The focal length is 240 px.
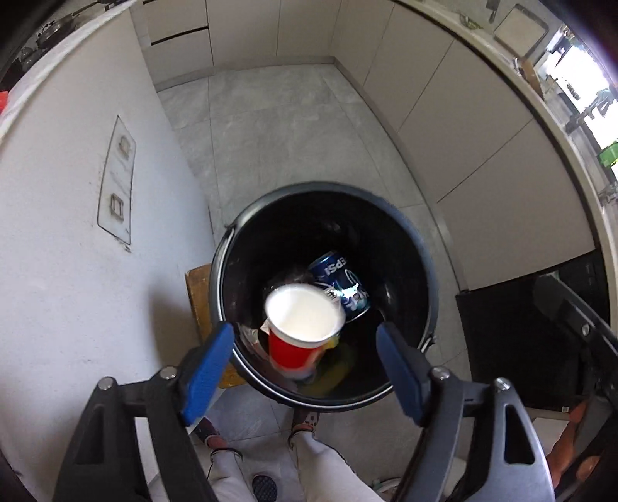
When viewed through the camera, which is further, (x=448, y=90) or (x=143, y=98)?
(x=448, y=90)

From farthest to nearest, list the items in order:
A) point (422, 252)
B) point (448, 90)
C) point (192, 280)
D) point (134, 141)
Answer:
point (448, 90) → point (192, 280) → point (134, 141) → point (422, 252)

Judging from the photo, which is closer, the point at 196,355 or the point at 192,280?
the point at 196,355

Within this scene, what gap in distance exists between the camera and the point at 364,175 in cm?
109.0

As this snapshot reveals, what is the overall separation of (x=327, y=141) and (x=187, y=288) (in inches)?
40.34

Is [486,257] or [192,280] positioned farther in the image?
[486,257]

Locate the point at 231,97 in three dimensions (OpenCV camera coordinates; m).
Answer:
(-0.438, -1.020, 1.150)

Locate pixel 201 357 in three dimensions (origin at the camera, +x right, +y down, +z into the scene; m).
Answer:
(-0.039, 0.037, 0.081)

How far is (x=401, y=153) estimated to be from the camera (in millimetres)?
1125

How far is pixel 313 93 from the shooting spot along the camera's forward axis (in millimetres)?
1221

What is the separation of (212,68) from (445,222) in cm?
176.1

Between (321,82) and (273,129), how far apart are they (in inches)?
24.30

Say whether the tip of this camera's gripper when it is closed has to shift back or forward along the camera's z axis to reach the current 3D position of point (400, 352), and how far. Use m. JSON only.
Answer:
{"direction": "back", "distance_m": 0.047}

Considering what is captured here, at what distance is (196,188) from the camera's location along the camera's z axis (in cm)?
80.0

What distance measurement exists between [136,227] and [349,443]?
105.6 cm

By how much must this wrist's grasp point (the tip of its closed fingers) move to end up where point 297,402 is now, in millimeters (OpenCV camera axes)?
(-5, 102, 72)

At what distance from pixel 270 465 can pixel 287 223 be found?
99.7 centimetres

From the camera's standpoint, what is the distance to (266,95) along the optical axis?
117.7cm

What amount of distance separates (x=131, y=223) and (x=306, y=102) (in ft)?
4.34

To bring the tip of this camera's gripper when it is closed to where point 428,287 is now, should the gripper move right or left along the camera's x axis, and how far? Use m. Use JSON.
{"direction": "right", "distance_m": 0.143}

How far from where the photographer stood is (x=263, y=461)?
2.354ft

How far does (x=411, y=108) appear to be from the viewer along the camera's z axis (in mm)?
887

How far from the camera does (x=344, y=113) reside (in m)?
1.20

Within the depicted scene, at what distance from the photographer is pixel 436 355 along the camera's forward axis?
910 millimetres

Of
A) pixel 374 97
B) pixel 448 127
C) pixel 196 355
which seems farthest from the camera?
pixel 374 97

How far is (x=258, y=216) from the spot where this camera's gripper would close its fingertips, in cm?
15.2

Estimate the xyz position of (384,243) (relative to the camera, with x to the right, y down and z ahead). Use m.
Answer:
(0.103, -0.025, 0.283)
